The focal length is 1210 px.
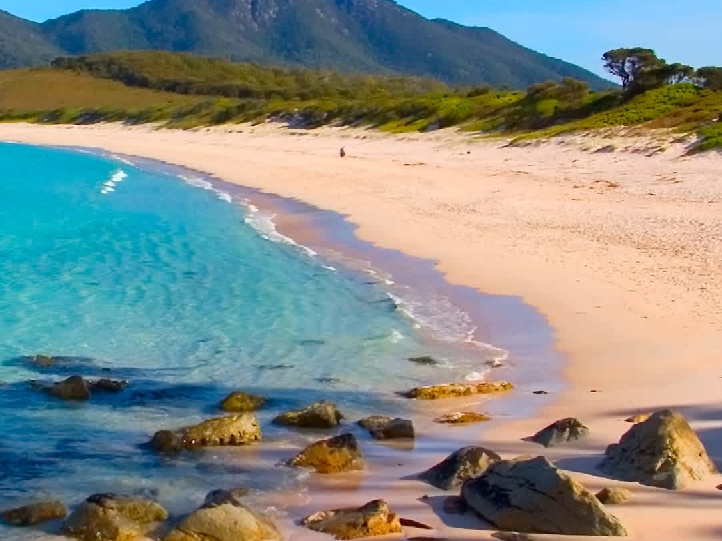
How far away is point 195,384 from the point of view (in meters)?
15.6

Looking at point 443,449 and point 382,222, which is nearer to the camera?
point 443,449

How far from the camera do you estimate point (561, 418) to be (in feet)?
44.5

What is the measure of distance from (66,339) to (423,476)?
8585mm

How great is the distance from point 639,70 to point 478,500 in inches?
2131

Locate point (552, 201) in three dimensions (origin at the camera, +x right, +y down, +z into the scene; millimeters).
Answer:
(5115, -1871, 34429)

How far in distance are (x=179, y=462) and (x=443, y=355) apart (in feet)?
19.7

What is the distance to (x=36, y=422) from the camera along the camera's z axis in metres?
13.5

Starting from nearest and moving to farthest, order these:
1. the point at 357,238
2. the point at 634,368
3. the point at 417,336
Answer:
the point at 634,368
the point at 417,336
the point at 357,238

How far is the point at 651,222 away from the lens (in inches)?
1129

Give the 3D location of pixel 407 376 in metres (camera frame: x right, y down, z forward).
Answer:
(0.57, 1.38, 16.02)

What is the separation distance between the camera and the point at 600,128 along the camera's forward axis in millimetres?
49509

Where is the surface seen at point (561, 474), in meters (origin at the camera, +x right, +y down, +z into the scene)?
(1.57, 1.63, 10.03)

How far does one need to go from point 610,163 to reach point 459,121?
787 inches

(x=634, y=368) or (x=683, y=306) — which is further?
(x=683, y=306)

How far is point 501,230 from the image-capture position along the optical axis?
2946cm

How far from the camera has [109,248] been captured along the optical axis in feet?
96.6

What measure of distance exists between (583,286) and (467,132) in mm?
36921

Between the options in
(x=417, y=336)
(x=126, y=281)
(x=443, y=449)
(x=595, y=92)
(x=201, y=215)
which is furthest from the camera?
(x=595, y=92)

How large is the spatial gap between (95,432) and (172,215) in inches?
959

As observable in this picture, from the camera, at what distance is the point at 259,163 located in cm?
5917

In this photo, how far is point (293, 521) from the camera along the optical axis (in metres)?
10.3

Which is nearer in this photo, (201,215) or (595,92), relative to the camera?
(201,215)
